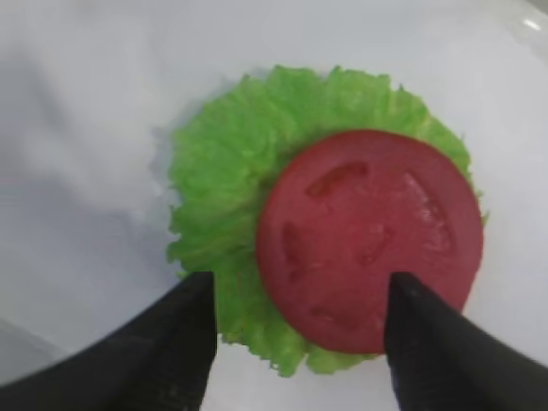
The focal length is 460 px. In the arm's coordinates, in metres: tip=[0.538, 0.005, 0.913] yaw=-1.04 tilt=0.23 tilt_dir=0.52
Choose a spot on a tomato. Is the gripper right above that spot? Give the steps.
Tomato: at (368, 237)
Going straight down, the gripper lands at: (301, 265)
Offset right in the picture ≈ 0.024 m
Offset up in the picture ≈ 0.011 m
Picture right, in the arm's axes = (cos(yaw), sin(yaw)) = (cos(-1.04), sin(-1.04)) = (0.506, -0.862)
Picture up, in the arm's axes = (-sin(yaw), cos(yaw)) = (0.862, 0.506)
Move = offset right × picture right + offset up × picture up = 0.024 × (0.506, -0.862) + 0.011 × (0.862, 0.506) = (0.022, -0.015) m
Target = tip + move = (0.538, 0.005) + (0.022, -0.015) = (0.560, -0.010) m
Distance to move = √(0.022² + (-0.015)²) = 0.027 m
Lined up (within 0.02 m)? 0.027 ≥ 0.02, so no
